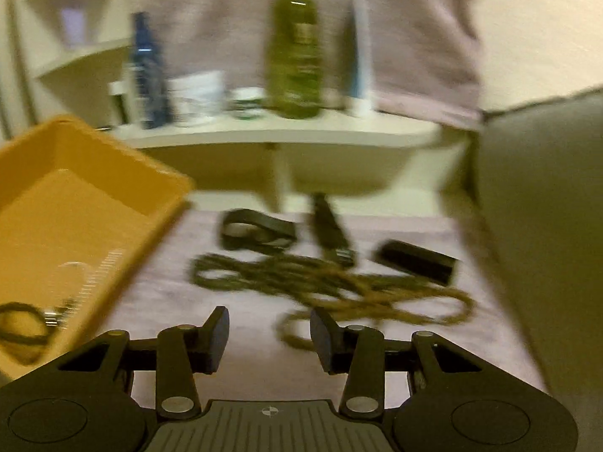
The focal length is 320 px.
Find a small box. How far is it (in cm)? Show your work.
Position in the image: (418, 261)
Opposite edges: (409, 274), (418, 246)
Apparent size = sqrt((418 - 409)^2 + (274 - 246)^2) = 29 px
True size ≈ 2.4 cm
Depth = focal length * true size / apparent size = 320 * 2.4 / 29 = 26.5 cm
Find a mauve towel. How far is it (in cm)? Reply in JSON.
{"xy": [169, 297], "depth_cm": 25.6}
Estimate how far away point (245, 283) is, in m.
0.258
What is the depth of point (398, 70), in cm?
29.3
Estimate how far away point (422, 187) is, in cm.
37.9
